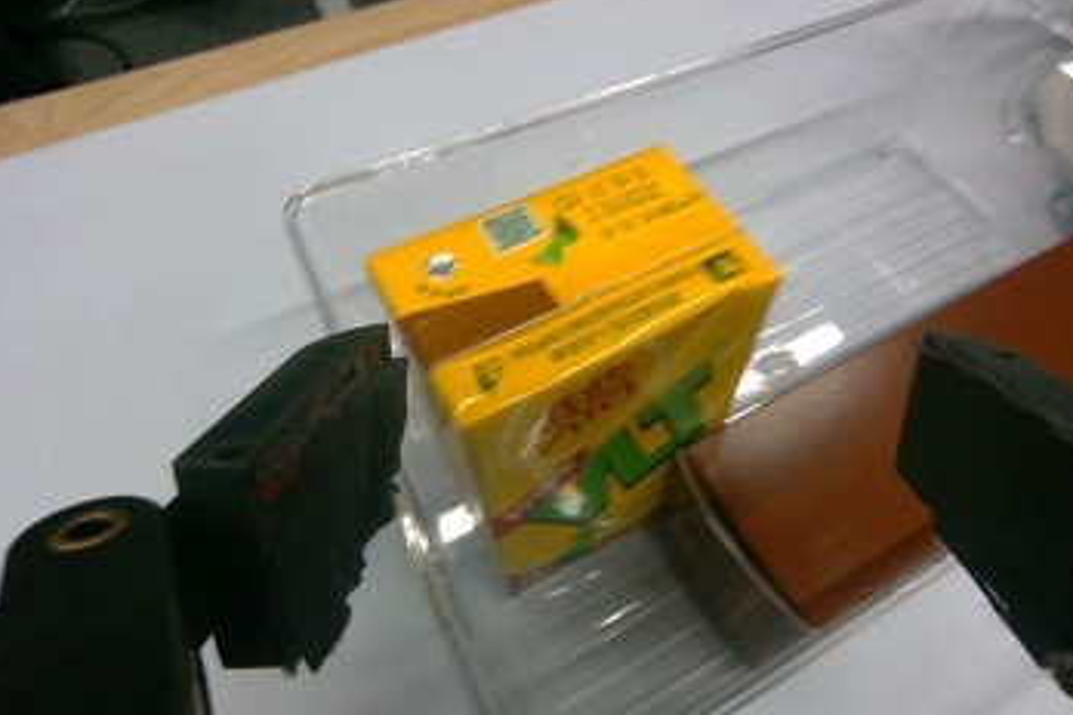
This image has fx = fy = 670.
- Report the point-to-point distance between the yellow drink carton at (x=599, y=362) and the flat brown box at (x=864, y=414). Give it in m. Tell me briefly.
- Best guess: 0.084 metres.
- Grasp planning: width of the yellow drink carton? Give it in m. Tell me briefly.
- Roughly 0.062 metres.
